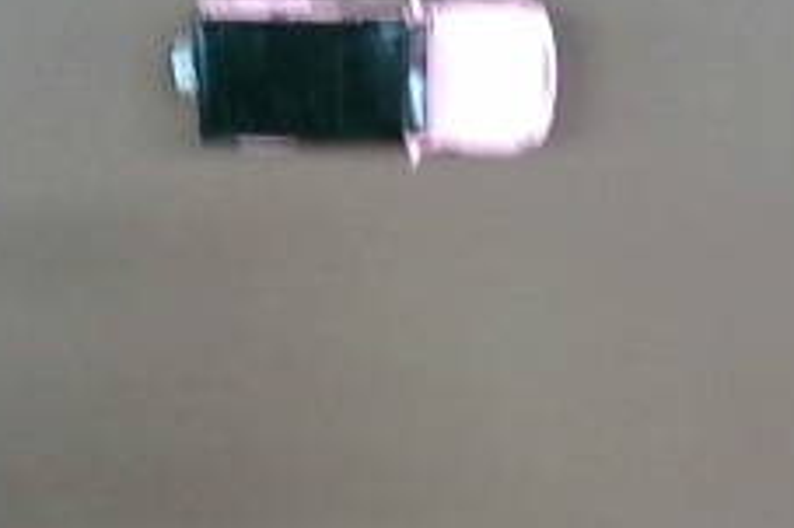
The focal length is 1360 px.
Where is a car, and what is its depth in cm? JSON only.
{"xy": [281, 64], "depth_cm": 46.1}
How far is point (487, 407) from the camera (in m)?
0.534
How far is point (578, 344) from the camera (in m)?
0.525
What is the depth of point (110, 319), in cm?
52.7
